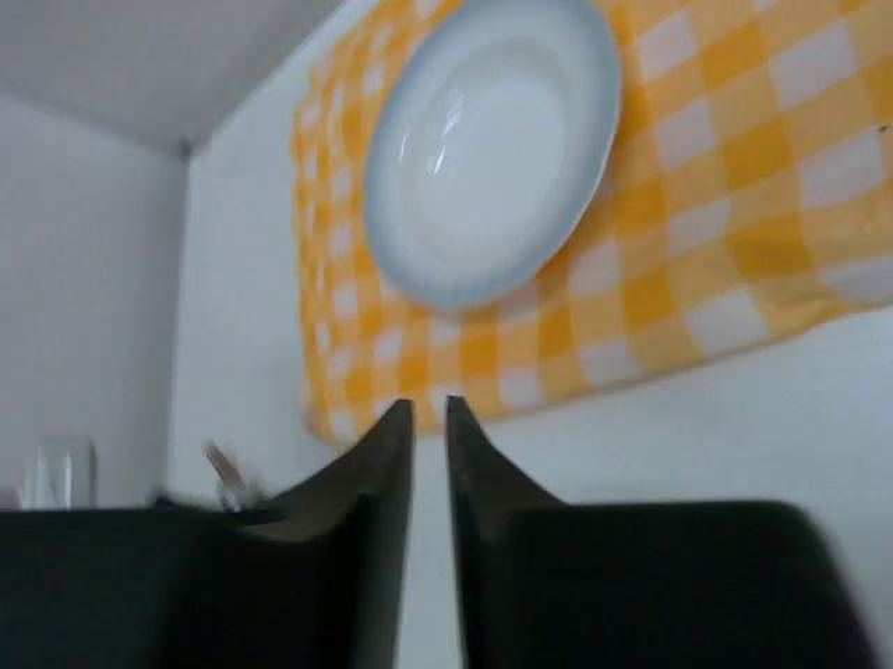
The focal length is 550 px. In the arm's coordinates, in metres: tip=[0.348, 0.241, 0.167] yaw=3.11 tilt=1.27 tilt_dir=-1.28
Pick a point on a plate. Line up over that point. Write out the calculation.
Plate: pixel (497, 124)
Going straight down, the gripper lands at: (664, 436)
Offset right in the picture ~ -0.065 m
Offset up in the picture ~ 0.179 m
Picture right, in the arm's axes = (cos(yaw), sin(yaw)) = (cos(3.11), sin(3.11)) = (-1.000, 0.032)
Picture up, in the arm's axes = (-sin(yaw), cos(yaw)) = (-0.032, -1.000)
Move = offset right * picture right + offset up * picture up = -0.065 * (-1.000, 0.032) + 0.179 * (-0.032, -1.000) = (0.059, -0.181) m
Goal = tip + move = (0.348, 0.241) + (0.059, -0.181) = (0.407, 0.060) m
Distance to move = sqrt(0.059**2 + (-0.181)**2) = 0.190 m
Lined up to begin with (within 0.02 m)? 0.190 >= 0.02, so no
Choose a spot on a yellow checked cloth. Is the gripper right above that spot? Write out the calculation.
Yellow checked cloth: pixel (736, 229)
Going straight down, the gripper lands at: (664, 436)
Offset right in the picture ~ 0.048 m
Offset up in the picture ~ 0.077 m
Picture right, in the arm's axes = (cos(yaw), sin(yaw)) = (cos(3.11), sin(3.11)) = (-1.000, 0.032)
Picture up, in the arm's axes = (-sin(yaw), cos(yaw)) = (-0.032, -1.000)
Move = offset right * picture right + offset up * picture up = 0.048 * (-1.000, 0.032) + 0.077 * (-0.032, -1.000) = (-0.050, -0.075) m
Goal = tip + move = (0.348, 0.241) + (-0.050, -0.075) = (0.298, 0.166) m
Distance to move = sqrt((-0.050)**2 + (-0.075)**2) = 0.090 m
Lined up (within 0.02 m)? 0.090 >= 0.02, so no
